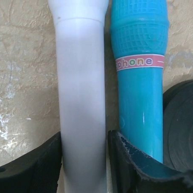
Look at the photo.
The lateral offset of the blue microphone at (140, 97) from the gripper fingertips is four centimetres right.
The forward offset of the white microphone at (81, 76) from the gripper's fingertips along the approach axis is one centimetre.
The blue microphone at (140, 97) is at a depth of thirteen centimetres.
